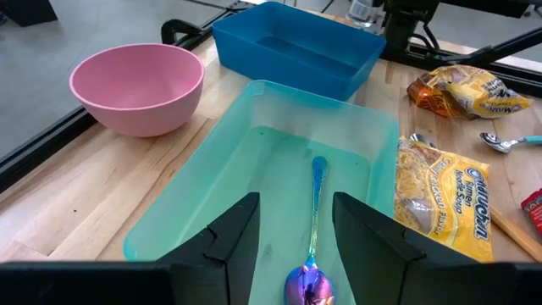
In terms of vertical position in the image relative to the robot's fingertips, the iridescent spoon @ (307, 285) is further down.
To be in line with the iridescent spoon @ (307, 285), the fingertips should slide 1.8 cm to the right.
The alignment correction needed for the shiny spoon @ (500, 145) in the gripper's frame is 31.8 cm to the right and 6.5 cm down.
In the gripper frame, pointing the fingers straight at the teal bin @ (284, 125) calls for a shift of 0.5 cm to the right and 3.6 cm down.
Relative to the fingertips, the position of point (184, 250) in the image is lower.
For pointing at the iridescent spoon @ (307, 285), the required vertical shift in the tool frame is down.
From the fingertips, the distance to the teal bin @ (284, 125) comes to 27.5 cm.
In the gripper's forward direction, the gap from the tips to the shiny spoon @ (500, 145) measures 28.0 cm.
